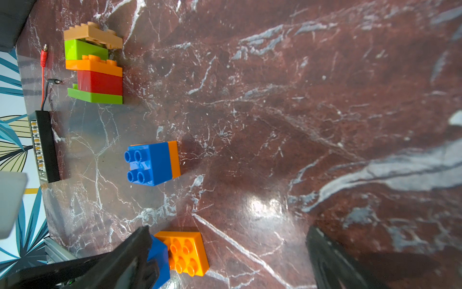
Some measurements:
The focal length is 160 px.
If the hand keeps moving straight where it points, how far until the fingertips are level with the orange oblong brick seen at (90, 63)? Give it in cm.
Around 11.2 cm forward.
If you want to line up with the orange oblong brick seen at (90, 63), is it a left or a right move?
Easy: left.
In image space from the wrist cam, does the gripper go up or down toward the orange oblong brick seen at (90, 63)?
Up, in the camera frame.
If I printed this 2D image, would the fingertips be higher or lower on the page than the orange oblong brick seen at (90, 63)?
In the 2D image, the fingertips appear lower than the orange oblong brick seen at (90, 63).
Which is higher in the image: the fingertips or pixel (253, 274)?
In the image, the fingertips appear higher than pixel (253, 274).
